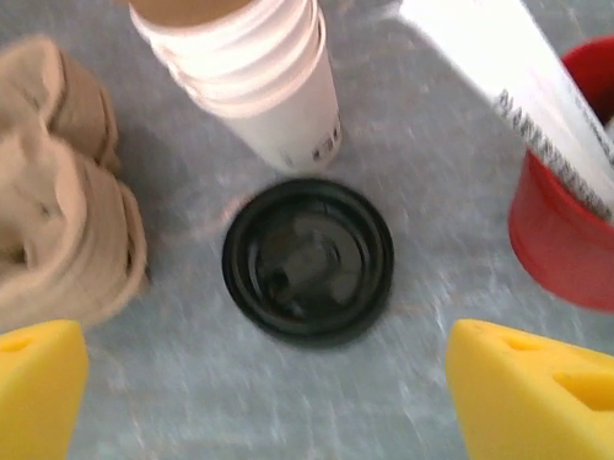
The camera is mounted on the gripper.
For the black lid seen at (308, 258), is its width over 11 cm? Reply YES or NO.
NO

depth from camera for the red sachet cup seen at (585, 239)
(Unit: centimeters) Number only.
18.9

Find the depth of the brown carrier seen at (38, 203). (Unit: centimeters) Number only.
32.4

